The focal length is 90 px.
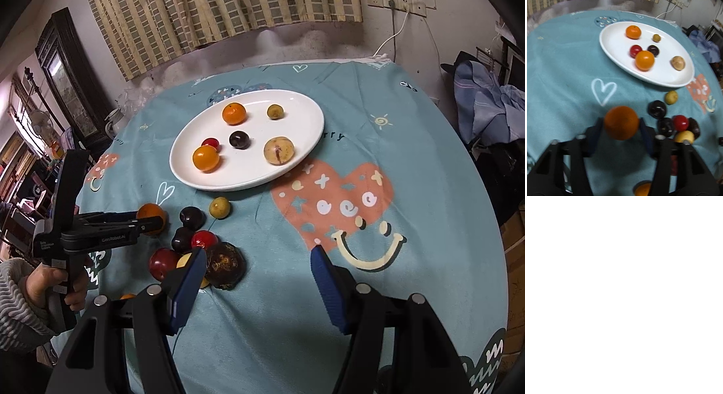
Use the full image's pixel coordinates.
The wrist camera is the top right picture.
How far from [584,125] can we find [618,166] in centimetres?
8.2

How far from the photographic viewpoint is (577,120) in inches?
4.86

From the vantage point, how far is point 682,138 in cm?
11.7

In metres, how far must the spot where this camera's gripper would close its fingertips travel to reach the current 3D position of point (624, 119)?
0.03

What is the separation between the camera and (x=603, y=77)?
0.16 meters

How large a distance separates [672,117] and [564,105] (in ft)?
0.62

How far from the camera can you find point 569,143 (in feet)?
0.22

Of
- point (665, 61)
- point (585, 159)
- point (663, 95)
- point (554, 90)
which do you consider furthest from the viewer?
point (665, 61)

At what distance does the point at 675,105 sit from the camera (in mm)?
168

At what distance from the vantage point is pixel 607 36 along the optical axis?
0.19 m

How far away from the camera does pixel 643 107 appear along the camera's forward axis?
0.505 feet

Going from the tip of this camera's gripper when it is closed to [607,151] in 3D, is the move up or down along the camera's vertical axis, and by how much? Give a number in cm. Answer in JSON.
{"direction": "down", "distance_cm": 4.6}

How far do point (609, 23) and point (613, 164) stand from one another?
0.39 metres

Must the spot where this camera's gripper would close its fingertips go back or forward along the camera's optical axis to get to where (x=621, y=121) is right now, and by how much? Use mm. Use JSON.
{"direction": "back", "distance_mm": 30}

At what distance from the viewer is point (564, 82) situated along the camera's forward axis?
0.460ft

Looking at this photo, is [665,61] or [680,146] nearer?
[680,146]

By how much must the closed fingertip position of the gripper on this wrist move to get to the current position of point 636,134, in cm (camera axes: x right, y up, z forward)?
(2.6, -2.4, 0.3)

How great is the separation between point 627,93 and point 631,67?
0.181 ft

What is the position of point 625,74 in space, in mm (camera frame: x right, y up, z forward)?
(2, 45, 173)

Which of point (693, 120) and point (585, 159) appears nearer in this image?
point (585, 159)

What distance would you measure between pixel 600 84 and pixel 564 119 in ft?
0.28

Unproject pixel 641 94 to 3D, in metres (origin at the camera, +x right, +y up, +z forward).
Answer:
(0.029, 0.007, 0.163)

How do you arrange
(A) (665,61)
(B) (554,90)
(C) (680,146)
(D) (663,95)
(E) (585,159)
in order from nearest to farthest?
(C) (680,146)
(E) (585,159)
(B) (554,90)
(D) (663,95)
(A) (665,61)

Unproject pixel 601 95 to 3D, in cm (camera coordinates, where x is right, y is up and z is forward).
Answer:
(-3.9, 0.4, 14.8)

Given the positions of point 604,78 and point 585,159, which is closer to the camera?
point 585,159

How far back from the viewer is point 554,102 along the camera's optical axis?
12.3cm

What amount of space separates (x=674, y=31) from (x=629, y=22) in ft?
0.97
